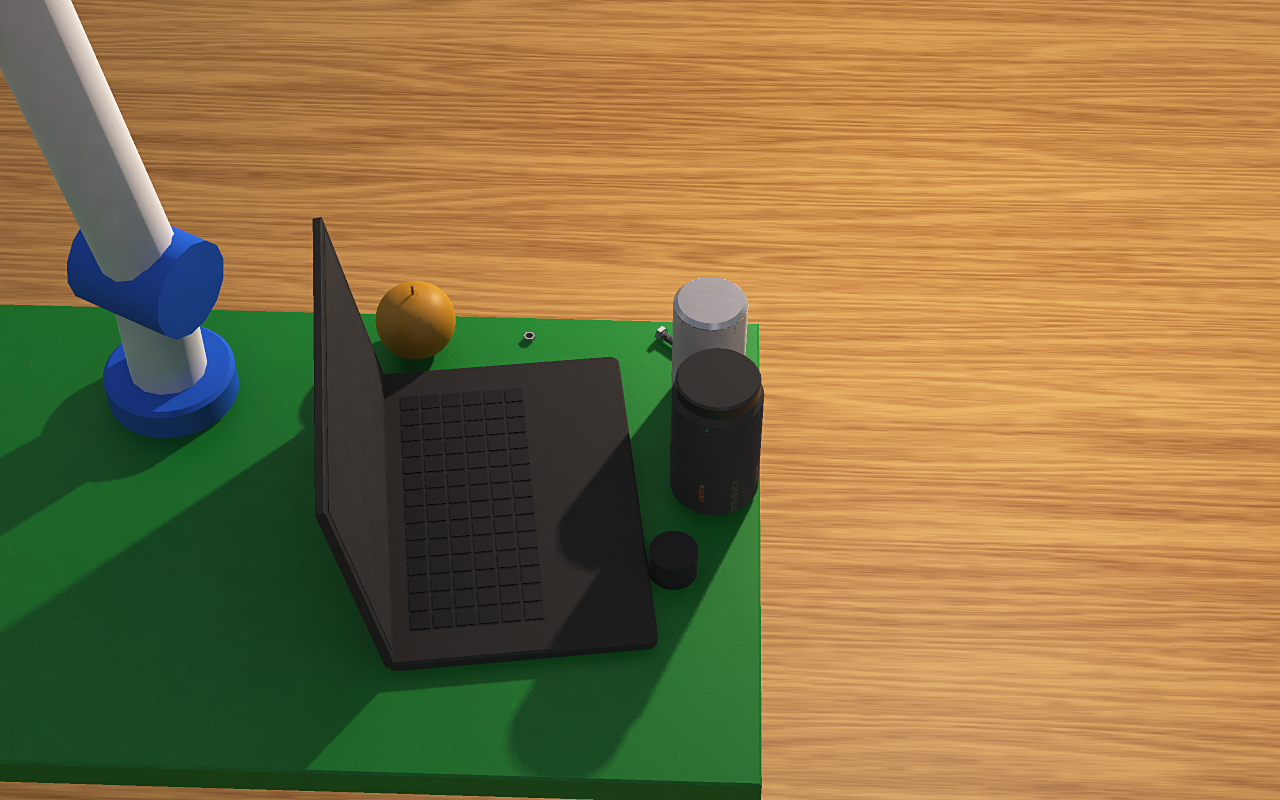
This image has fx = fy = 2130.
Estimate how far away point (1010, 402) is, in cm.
298.9
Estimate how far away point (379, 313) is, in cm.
195.7
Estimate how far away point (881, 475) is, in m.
2.897
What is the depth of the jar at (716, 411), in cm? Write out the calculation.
True size ≈ 15.0 cm
Endpoints: (714, 514), (718, 348)
Apparent size = √((718 - 714)² + (514 - 348)²) = 166 px
Distance from the camera = focal length × true size / apparent size = 2130 × 15.0 / 166 = 192.5 cm
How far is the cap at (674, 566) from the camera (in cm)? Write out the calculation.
True size ≈ 4.9 cm
Endpoints: (674, 531), (674, 589)
Apparent size = 589 - 531 = 58 px
Distance from the camera = focal length × true size / apparent size = 2130 × 4.9 / 58 = 179.9 cm
